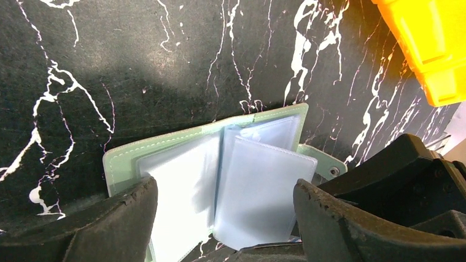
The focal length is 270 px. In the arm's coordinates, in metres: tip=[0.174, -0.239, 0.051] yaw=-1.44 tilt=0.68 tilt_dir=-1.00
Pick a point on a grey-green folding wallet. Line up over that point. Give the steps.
Grey-green folding wallet: pixel (196, 159)
Going straight down, the gripper lands at: (194, 153)
Error right in the image: about 0.001 m
Error up in the image: about -0.005 m
Image right, in the arm's axes = (cos(yaw), sin(yaw)) = (cos(-1.44), sin(-1.44)) = (0.130, -0.991)
Image up, in the arm's axes = (-sin(yaw), cos(yaw)) = (0.991, 0.130)
Move = error right * image right + error up * image up = 0.001 * (0.130, -0.991) + (-0.005) * (0.991, 0.130) = (-0.005, -0.002) m
Target = tip + move = (0.174, -0.239) + (-0.005, -0.002) = (0.169, -0.241) m
Length of the move = sqrt((-0.005)^2 + (-0.002)^2) = 0.005 m
Lined up before moving (within 0.02 m)? 0.005 < 0.02, so yes
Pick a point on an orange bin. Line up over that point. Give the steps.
Orange bin: pixel (442, 29)
Going straight down, the gripper lands at: (194, 153)
Error right in the image: about 0.197 m
Error up in the image: about 0.061 m
Image right, in the arm's axes = (cos(yaw), sin(yaw)) = (cos(-1.44), sin(-1.44)) = (0.130, -0.991)
Image up, in the arm's axes = (-sin(yaw), cos(yaw)) = (0.991, 0.130)
Move = error right * image right + error up * image up = 0.197 * (0.130, -0.991) + 0.061 * (0.991, 0.130) = (0.086, -0.187) m
Target = tip + move = (0.174, -0.239) + (0.086, -0.187) = (0.260, -0.426) m
Length of the move = sqrt(0.086^2 + (-0.187)^2) = 0.206 m
Lined up before moving (within 0.02 m)? 0.206 >= 0.02, so no
